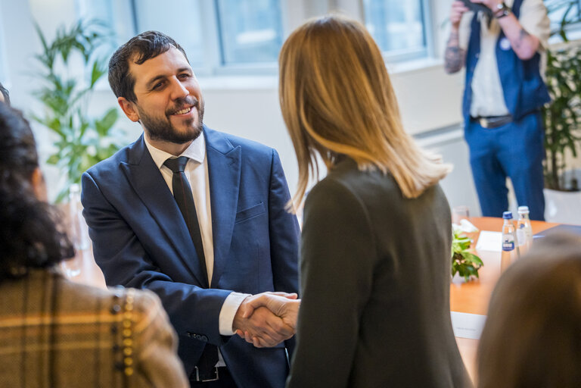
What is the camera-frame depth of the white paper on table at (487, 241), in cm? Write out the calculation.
Edges: (476, 242), (501, 242)
True span across the line of sight ~ 10.0 cm
Span in pixels = 501 - 476 = 25 px
Focal length ~ 700 px
Depth = focal length * true span / span in pixels = 700 * 10.0 / 25 = 280.0 cm
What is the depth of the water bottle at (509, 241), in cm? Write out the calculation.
Edges: (505, 211), (503, 272)
True span across the line of sight ~ 20.5 cm
Span in pixels = sqrt((505 - 503)**2 + (272 - 211)**2) = 61 px
Depth = focal length * true span / span in pixels = 700 * 20.5 / 61 = 235.2 cm
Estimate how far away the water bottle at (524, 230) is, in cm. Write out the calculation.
Edges: (521, 206), (525, 252)
True span across the line of sight ~ 17.1 cm
Span in pixels = sqrt((525 - 521)**2 + (252 - 206)**2) = 46 px
Depth = focal length * true span / span in pixels = 700 * 17.1 / 46 = 260.2 cm
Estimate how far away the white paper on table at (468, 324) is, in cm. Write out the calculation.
Edges: (450, 317), (485, 317)
True span across the line of sight ~ 10.1 cm
Span in pixels = 485 - 450 = 35 px
Depth = focal length * true span / span in pixels = 700 * 10.1 / 35 = 202.0 cm
